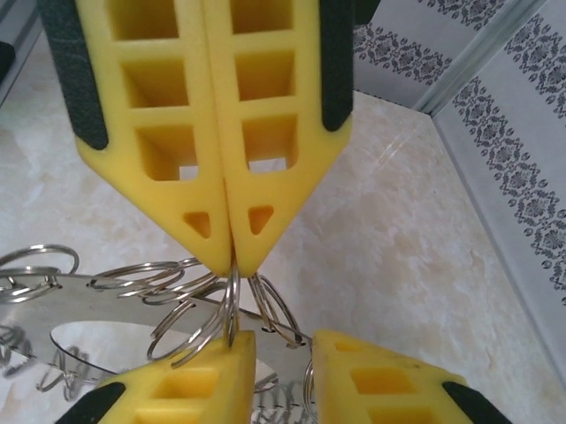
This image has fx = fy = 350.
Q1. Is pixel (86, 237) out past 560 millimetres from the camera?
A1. no

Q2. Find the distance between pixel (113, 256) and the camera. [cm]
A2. about 32.4 centimetres

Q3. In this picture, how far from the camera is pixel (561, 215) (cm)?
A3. about 53.4 centimetres

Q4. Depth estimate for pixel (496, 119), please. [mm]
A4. about 660 millimetres

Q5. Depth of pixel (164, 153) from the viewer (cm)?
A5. about 7.4 centimetres

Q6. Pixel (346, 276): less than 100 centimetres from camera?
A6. yes

